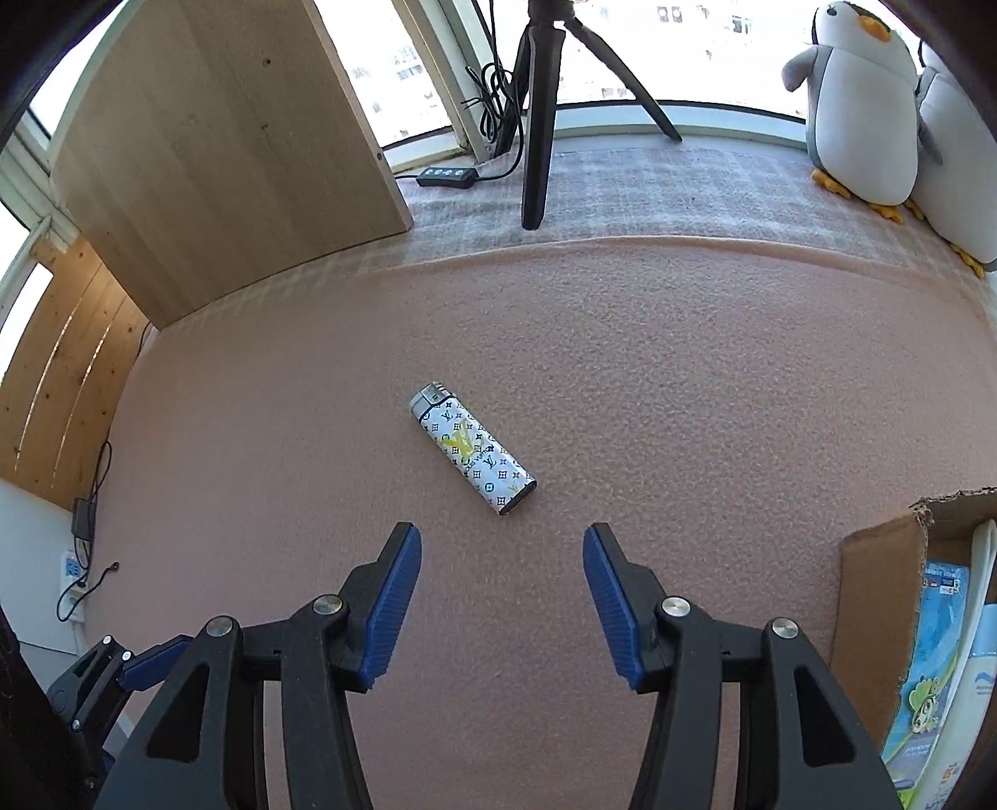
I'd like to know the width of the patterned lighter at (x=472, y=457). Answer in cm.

Best guess: 2 centimetres.

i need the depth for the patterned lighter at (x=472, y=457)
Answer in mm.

It's roughly 182 millimetres from the lens.

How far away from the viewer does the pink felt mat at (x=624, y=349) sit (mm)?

Roughly 192 millimetres from the viewpoint.

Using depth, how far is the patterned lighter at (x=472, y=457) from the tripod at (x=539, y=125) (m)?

Approximately 0.22 metres.

